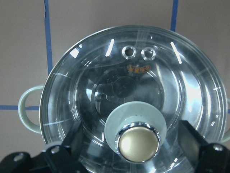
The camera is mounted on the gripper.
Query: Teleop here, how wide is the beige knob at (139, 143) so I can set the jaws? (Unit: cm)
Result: 3.8 cm
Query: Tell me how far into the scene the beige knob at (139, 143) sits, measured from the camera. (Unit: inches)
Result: 6.1 in
